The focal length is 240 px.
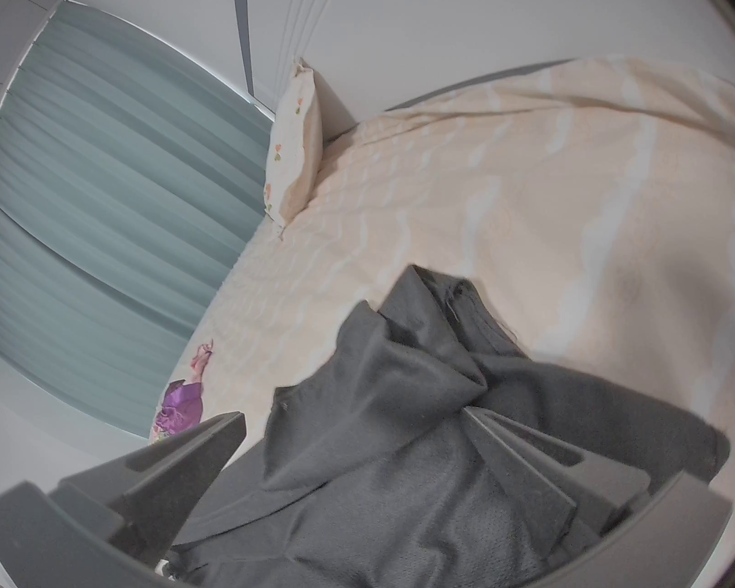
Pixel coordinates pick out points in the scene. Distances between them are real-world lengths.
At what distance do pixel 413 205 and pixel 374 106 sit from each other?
0.387 metres

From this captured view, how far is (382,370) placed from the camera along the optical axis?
0.399 ft

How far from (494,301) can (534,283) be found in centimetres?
2.6

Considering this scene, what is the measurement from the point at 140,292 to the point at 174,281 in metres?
0.288

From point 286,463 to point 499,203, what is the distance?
23.9cm

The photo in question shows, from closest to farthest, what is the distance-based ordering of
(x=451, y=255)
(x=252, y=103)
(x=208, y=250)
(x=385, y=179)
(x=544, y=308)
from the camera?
(x=544, y=308), (x=451, y=255), (x=385, y=179), (x=252, y=103), (x=208, y=250)

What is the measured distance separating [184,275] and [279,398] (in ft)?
5.412

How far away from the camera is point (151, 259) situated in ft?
3.877

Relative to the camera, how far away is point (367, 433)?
0.112 metres

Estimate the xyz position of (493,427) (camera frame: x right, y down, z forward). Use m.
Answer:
(0.044, 0.045, 0.069)

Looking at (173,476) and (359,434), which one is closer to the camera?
(173,476)

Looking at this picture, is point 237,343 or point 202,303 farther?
point 202,303

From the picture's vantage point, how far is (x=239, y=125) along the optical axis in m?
1.132

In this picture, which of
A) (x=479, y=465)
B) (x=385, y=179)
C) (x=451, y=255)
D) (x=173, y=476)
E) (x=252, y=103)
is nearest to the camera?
(x=173, y=476)

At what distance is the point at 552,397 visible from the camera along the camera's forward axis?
7.7cm

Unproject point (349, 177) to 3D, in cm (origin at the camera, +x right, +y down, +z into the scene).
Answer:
(-3.3, -23.4, 44.4)

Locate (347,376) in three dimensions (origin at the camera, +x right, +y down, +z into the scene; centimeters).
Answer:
(-1.4, 5.9, 16.4)

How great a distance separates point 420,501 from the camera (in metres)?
0.085

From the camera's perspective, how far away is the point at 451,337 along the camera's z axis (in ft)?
0.373

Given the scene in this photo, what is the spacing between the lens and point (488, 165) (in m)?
0.191

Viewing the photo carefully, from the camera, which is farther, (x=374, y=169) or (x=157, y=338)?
(x=157, y=338)

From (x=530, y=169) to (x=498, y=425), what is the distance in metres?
0.179

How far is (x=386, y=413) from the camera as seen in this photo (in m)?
0.110
